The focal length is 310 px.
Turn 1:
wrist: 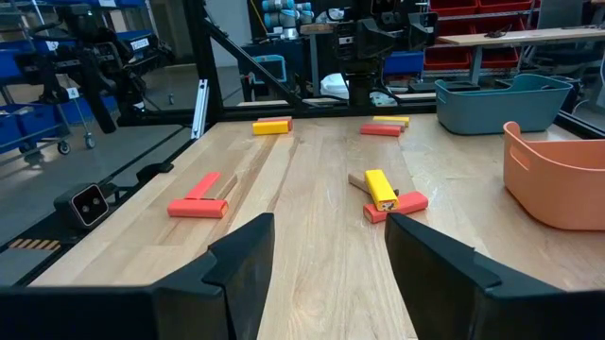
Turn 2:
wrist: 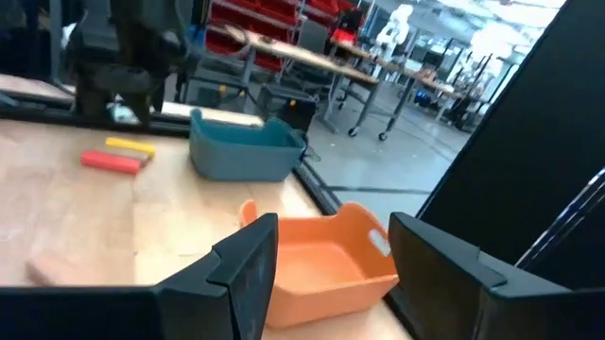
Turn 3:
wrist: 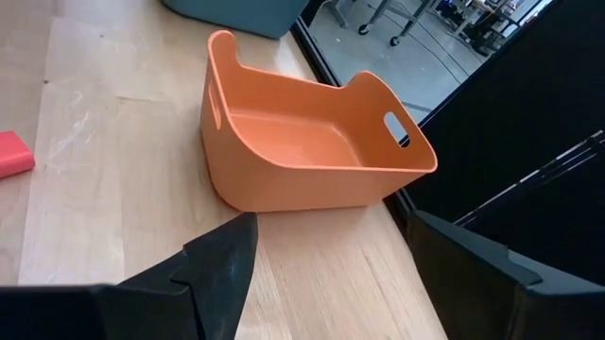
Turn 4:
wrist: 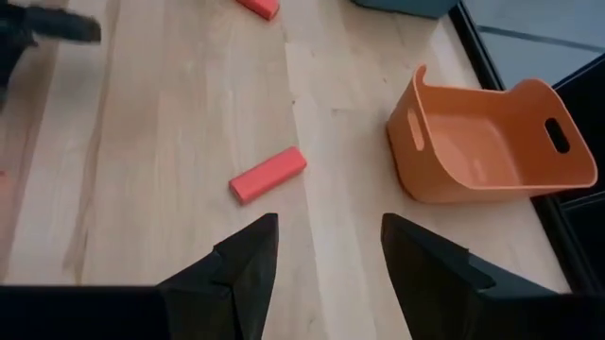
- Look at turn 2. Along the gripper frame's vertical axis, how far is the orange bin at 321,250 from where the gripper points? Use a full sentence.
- Measured in the wrist cam image, the orange bin at 321,250's vertical distance from the end effector's aim line is 21.7 centimeters down.
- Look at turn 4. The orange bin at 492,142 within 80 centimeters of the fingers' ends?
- Yes.
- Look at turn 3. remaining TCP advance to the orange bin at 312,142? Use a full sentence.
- The axial distance from the jaws to the orange bin at 312,142 is 23.3 centimeters.
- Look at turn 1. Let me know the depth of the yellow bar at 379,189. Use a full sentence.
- In camera coordinates, the yellow bar at 379,189 has a depth of 36.4 centimeters.
